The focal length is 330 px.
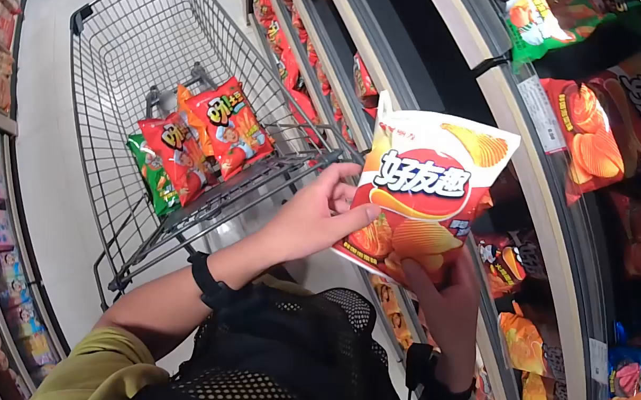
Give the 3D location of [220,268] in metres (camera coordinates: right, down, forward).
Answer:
(-0.106, 0.072, 0.328)

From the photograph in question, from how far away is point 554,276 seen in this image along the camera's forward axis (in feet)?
1.13

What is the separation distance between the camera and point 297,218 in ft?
1.14

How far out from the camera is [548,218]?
0.33 metres

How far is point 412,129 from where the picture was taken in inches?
12.50

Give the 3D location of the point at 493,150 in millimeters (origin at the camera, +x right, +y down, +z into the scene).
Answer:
(175, -49, 296)

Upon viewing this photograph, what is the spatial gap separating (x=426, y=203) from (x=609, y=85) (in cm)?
27.3

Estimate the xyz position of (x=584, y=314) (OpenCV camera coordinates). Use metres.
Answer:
(0.367, 0.170, 0.329)

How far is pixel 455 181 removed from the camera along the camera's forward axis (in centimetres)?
30.3

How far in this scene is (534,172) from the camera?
333mm

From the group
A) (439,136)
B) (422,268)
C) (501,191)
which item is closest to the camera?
(439,136)

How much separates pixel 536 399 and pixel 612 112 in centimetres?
67.2

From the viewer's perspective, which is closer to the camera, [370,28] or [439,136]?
[439,136]

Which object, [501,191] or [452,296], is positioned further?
[501,191]

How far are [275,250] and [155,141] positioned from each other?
52.8 centimetres

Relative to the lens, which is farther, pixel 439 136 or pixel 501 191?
pixel 501 191

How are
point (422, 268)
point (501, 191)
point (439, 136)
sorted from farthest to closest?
1. point (501, 191)
2. point (422, 268)
3. point (439, 136)

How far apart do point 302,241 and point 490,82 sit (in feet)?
0.95

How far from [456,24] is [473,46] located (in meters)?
0.04

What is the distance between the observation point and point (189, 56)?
36.20 inches

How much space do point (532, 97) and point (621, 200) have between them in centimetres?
23.4

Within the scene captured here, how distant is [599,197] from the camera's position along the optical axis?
34.9cm

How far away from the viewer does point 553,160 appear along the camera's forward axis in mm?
331
